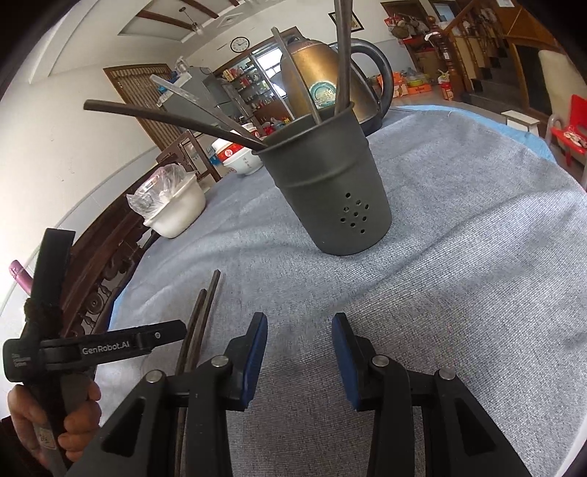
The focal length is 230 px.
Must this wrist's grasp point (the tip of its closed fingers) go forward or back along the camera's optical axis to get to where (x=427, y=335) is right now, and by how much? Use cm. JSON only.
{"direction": "back", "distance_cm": 2.7}

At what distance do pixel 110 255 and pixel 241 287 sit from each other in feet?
1.809

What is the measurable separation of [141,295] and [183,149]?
145.3 cm

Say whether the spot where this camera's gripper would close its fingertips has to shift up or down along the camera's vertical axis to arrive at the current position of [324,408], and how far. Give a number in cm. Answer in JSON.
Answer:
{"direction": "down", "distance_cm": 4.6}

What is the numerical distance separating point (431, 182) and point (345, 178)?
116 millimetres

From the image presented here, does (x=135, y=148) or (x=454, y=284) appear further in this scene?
(x=135, y=148)

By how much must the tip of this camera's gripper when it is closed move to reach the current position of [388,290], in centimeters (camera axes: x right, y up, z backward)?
(5.5, 1.7, 0.0)

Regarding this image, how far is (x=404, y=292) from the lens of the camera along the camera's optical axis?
12.3cm

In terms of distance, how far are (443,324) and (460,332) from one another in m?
0.011

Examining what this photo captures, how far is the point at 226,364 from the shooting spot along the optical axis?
7.6 centimetres

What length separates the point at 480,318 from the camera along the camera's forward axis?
0.291ft

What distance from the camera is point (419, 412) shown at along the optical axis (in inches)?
3.09

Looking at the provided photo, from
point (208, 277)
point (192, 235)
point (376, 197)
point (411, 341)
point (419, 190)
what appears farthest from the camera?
point (192, 235)

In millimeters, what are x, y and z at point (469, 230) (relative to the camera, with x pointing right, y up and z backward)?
(119, 20, -122)

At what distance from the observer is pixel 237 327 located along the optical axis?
0.603 ft

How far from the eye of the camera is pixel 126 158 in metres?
1.560

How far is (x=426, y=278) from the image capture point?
121 millimetres

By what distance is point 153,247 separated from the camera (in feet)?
1.852

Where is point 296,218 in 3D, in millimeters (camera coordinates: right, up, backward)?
(-1, 46, -255)

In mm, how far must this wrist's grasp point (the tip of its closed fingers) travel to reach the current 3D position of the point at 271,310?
54

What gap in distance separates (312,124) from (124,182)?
215.0 centimetres

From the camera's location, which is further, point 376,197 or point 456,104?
point 456,104

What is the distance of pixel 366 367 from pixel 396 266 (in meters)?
0.089

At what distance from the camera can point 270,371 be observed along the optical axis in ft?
0.453

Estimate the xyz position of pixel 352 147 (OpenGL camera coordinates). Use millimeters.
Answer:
(34, 69, -125)

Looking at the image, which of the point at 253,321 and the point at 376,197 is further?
the point at 376,197

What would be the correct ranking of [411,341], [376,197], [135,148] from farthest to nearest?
1. [135,148]
2. [376,197]
3. [411,341]
